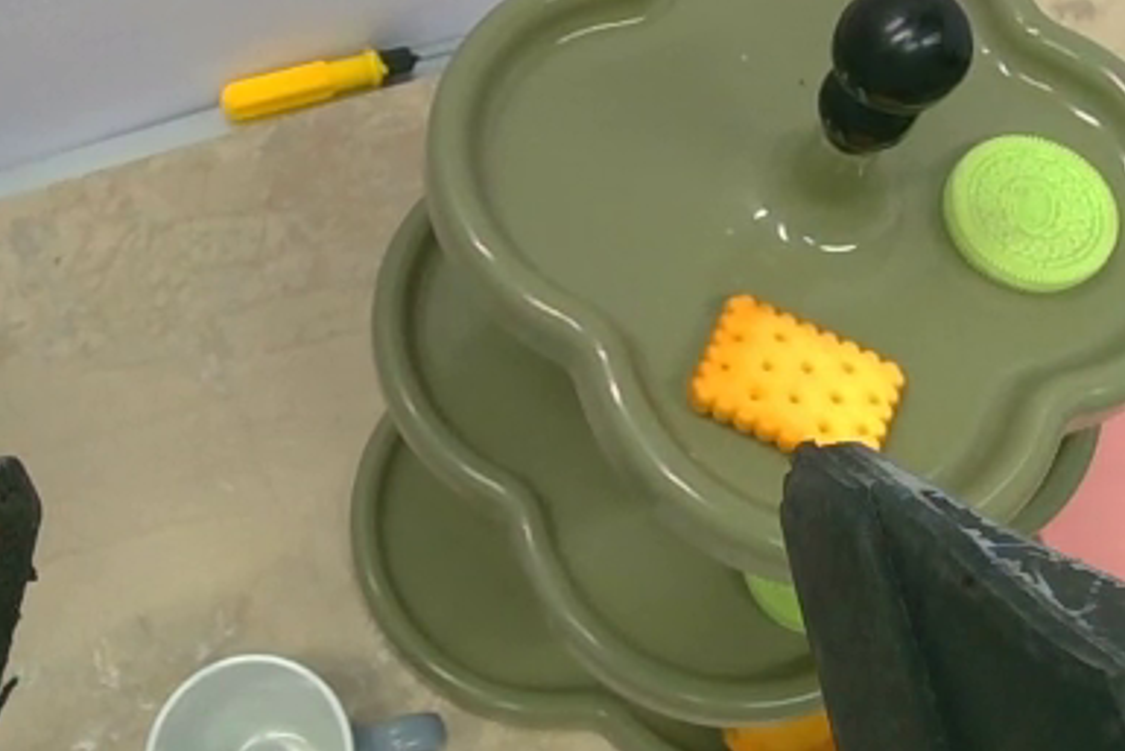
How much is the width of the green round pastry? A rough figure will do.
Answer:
It measures about 5 cm.
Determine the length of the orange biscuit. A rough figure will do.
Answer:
It comes to about 5 cm.
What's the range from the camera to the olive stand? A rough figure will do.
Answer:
It's 33 cm away.
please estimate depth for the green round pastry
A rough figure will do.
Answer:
Depth: 32 cm.
